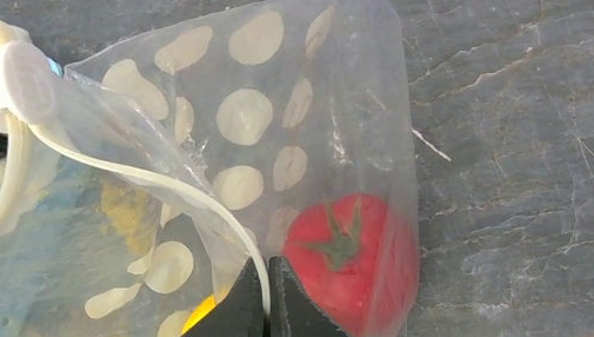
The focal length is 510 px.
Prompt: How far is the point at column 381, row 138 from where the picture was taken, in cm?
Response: 35.8 cm or so.

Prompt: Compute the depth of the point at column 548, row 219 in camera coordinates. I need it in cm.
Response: About 30.8 cm from the camera.

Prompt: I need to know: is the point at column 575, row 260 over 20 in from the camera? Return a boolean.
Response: false

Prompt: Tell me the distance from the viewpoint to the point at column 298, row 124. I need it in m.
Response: 0.379 m or so.

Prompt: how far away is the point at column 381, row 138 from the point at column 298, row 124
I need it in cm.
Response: I get 6.2 cm.

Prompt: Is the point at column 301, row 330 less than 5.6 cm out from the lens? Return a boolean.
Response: false

